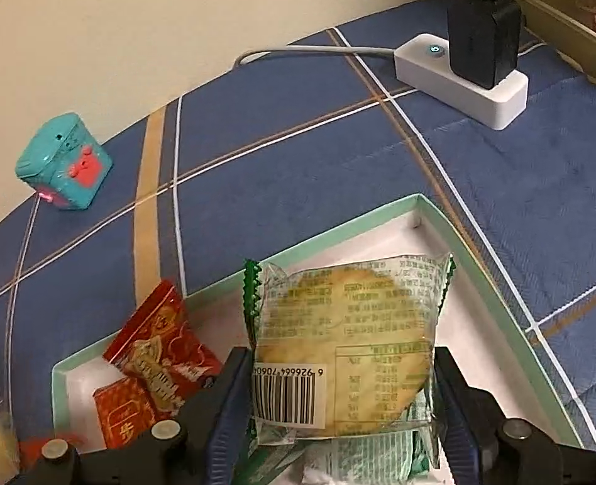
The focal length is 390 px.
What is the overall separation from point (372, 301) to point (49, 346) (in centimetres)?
32.5

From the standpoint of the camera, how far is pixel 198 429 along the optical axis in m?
0.07

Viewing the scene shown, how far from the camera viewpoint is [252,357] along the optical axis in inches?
4.31

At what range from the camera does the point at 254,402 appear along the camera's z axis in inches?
4.07

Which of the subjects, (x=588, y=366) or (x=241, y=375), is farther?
(x=588, y=366)

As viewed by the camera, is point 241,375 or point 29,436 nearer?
point 241,375

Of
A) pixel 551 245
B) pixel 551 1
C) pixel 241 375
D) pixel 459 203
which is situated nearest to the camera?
pixel 241 375

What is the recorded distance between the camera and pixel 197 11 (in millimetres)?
361

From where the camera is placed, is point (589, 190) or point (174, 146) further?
point (174, 146)

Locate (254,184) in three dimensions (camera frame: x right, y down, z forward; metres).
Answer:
(-0.035, -0.046, 0.302)

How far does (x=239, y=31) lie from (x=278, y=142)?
0.18 meters

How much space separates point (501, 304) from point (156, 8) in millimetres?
422

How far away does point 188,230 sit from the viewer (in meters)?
0.30

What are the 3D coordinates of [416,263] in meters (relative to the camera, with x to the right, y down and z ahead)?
(0.034, 0.006, 0.109)

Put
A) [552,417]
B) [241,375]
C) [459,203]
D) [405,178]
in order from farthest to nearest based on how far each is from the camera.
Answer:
[405,178] → [459,203] → [552,417] → [241,375]

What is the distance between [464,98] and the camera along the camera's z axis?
265 millimetres

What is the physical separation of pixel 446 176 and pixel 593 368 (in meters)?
0.16

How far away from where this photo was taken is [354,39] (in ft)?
1.24

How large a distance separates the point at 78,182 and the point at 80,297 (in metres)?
0.13

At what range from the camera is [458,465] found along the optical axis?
72mm

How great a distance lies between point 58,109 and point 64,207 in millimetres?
126

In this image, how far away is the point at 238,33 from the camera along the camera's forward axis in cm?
39.2

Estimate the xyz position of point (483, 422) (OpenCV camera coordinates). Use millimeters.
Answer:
(40, 39, 71)
